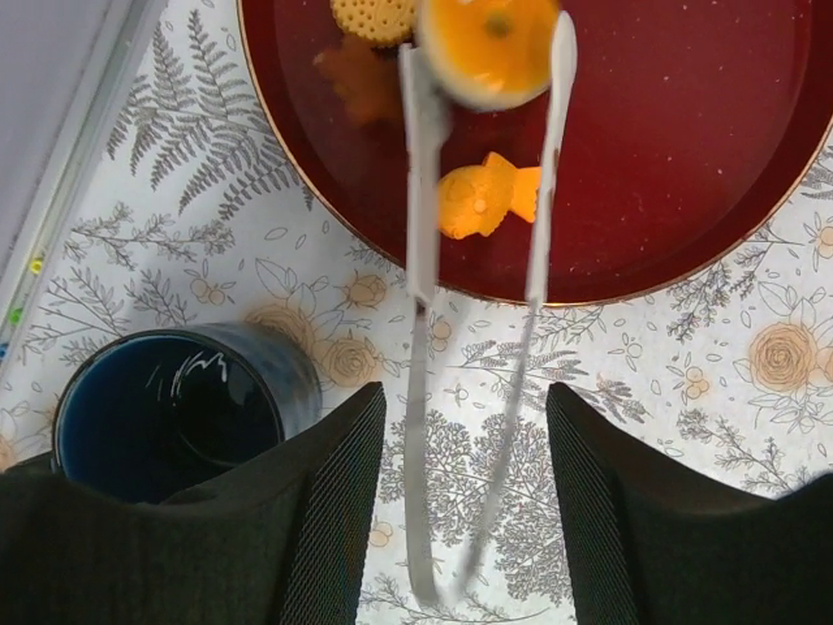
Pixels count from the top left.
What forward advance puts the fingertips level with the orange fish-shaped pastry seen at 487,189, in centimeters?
14.5 centimeters
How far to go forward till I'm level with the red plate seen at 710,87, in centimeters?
20.2 centimeters
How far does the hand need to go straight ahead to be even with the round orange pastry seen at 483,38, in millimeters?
169 millimeters
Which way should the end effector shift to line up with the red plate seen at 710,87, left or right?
right
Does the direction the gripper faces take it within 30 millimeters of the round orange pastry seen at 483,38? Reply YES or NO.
YES
